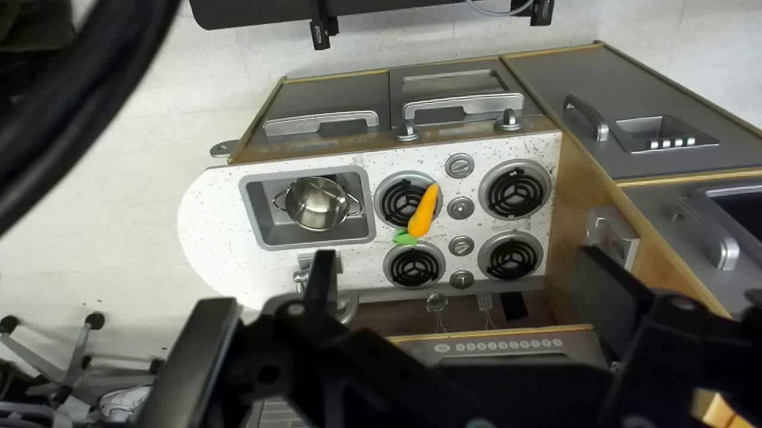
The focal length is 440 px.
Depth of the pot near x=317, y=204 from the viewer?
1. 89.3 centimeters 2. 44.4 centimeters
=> 1
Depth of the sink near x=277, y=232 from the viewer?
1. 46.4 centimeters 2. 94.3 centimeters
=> 2
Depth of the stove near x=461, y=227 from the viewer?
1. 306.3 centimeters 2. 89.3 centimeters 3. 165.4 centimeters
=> 2
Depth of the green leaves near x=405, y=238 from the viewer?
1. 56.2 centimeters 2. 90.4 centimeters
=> 2
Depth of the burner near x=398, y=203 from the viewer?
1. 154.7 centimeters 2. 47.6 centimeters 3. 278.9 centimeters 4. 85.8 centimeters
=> 4
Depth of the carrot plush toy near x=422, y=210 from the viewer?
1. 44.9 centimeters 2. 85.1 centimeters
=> 2
